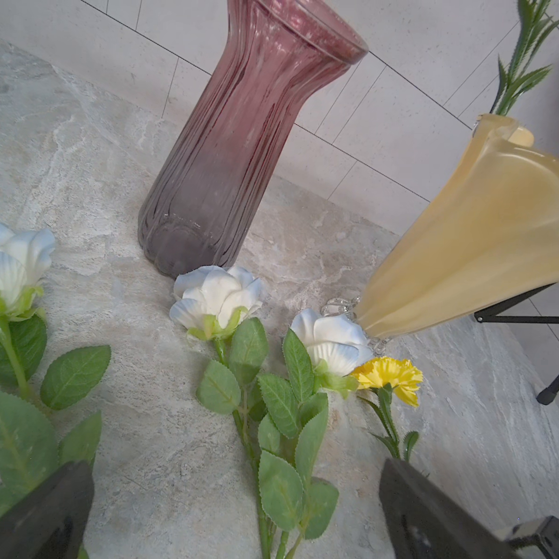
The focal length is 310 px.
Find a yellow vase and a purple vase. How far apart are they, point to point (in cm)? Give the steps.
Yellow vase: at (512, 231), depth ~ 21.8 cm
Purple vase: at (292, 45), depth ~ 17.6 cm
Gap in the image plane ~ 18.5 cm
Depth gap = 21.8 - 17.6 = 4.2 cm
Total distance = sqrt(gap in the image plane**2 + depth gap**2) = sqrt(18.5**2 + 4.2**2) = 19.0 cm
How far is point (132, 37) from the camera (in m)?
0.40
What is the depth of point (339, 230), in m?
0.52
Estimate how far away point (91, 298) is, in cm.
25.4
